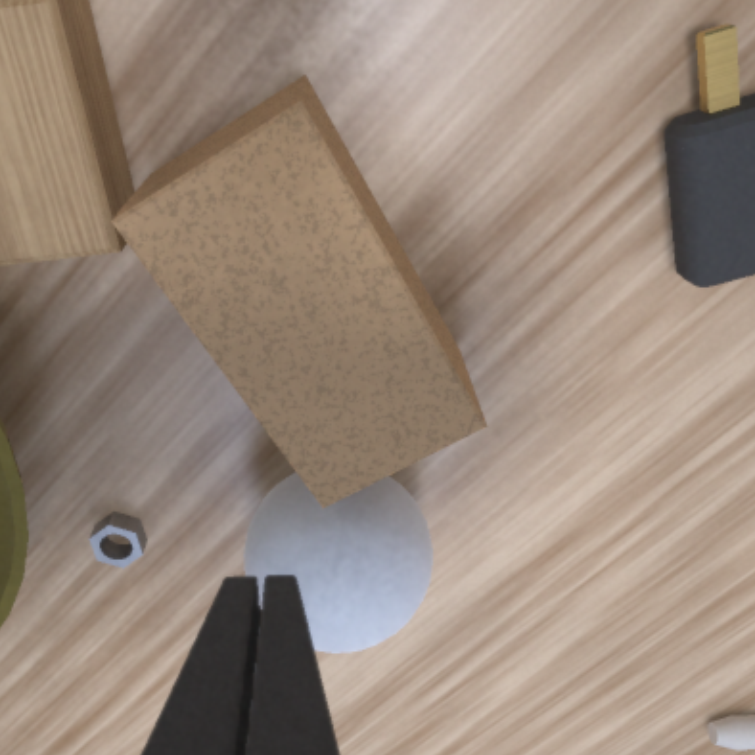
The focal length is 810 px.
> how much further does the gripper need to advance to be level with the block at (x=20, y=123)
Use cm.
Still 7.9 centimetres.
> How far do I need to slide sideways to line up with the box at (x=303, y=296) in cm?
My estimate is 0.5 centimetres right.
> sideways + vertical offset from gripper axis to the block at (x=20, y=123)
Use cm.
Shift it 4.7 centimetres left and 4.5 centimetres up.
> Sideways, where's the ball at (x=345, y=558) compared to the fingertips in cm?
Something like 1.2 centimetres right.
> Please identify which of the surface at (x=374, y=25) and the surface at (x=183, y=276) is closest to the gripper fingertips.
The surface at (x=183, y=276), it's closer.
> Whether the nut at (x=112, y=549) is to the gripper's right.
No
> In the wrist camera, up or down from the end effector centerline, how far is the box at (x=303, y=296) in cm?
Estimate: 1.7 centimetres up.
